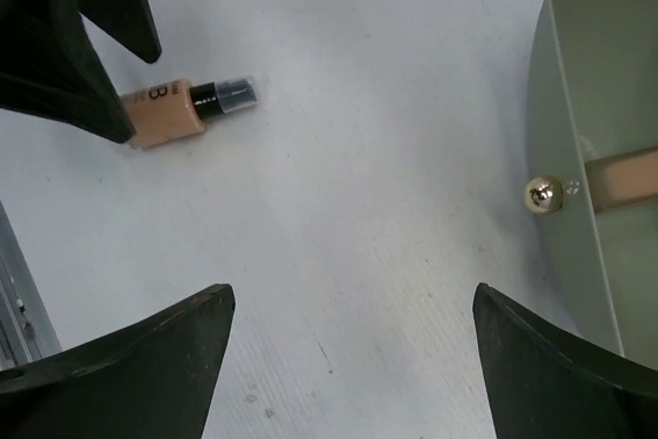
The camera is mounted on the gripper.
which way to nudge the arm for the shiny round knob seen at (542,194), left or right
right
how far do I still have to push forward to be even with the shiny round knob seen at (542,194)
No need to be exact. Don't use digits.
eleven centimetres
